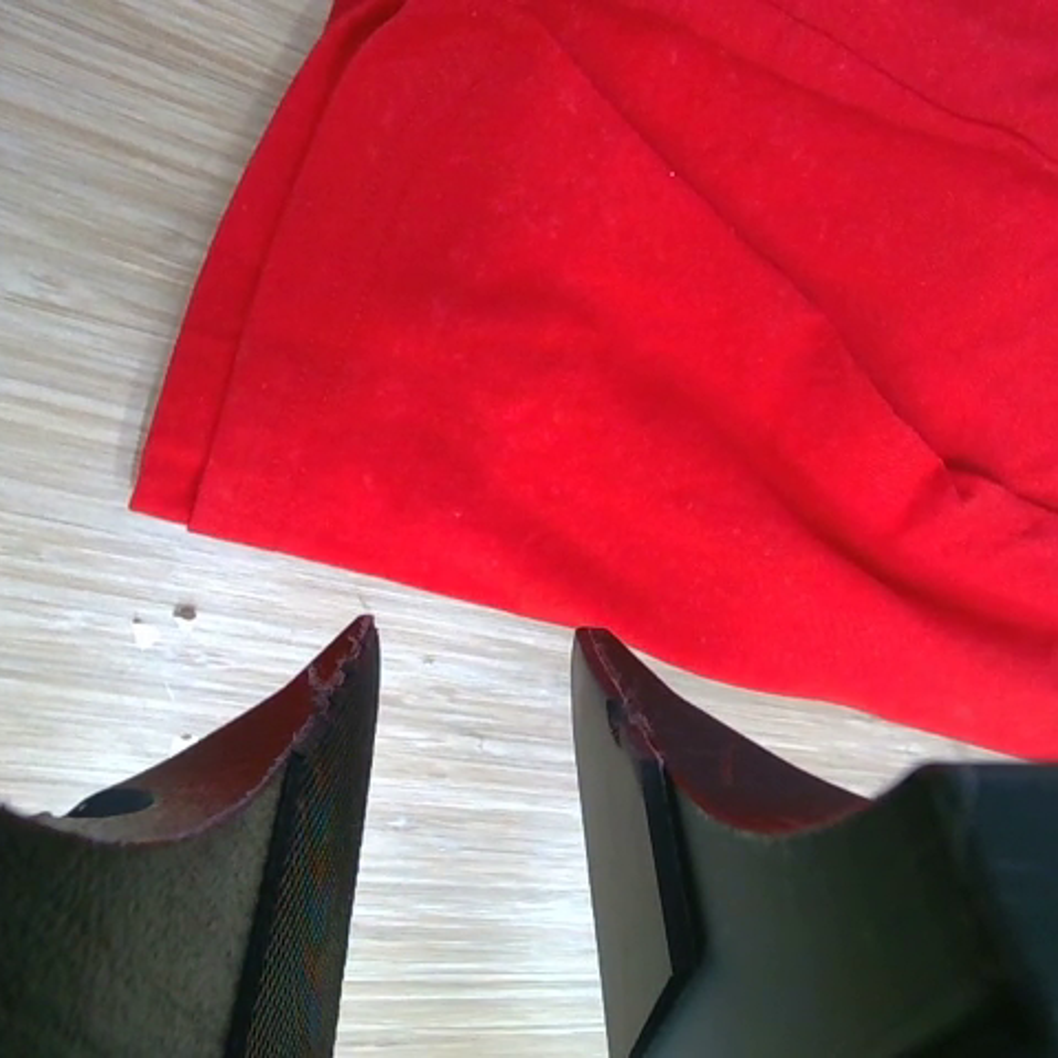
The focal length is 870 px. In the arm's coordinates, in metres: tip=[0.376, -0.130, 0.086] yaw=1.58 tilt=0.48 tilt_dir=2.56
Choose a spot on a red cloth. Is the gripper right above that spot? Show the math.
Red cloth: pixel (754, 336)
Spot straight below the gripper: (400, 478)
Gap right in the image ≈ 0.090 m
Gap up in the image ≈ 0.029 m
Image right, in the arm's axes = (cos(yaw), sin(yaw)) = (cos(1.58), sin(1.58)) = (-0.009, 1.000)
Image up, in the arm's axes = (-sin(yaw), cos(yaw)) = (-1.000, -0.009)
Move = gap right · image right + gap up · image up = 0.090 · (-0.009, 1.000) + 0.029 · (-1.000, -0.009) = (-0.030, 0.090) m
Goal = tip + move = (0.376, -0.130) + (-0.030, 0.090) = (0.346, -0.040) m
Length of the move = √((-0.030)² + 0.090²) = 0.095 m
Lined up (within 0.02 m)? 0.095 ≥ 0.02, so no
